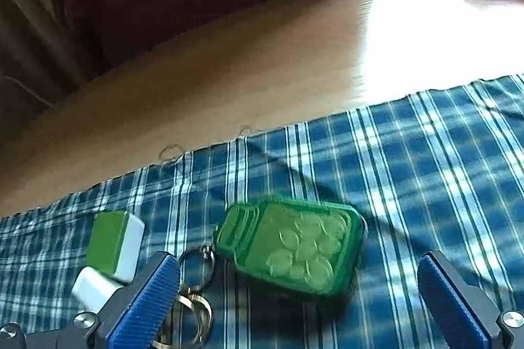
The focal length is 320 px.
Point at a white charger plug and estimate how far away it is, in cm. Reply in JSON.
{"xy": [95, 289], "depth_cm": 12.6}
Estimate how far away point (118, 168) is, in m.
0.225
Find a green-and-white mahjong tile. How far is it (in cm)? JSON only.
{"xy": [115, 246], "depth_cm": 15.3}
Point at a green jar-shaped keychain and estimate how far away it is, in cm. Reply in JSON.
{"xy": [294, 246], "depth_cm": 12.6}
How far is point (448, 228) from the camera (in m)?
0.128
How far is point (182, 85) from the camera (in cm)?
26.8
